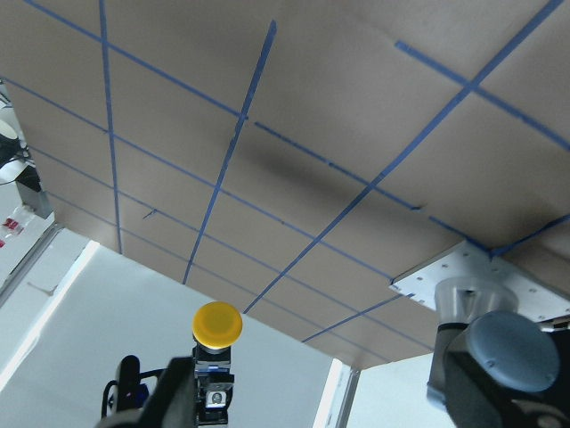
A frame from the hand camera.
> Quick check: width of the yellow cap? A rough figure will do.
57 mm
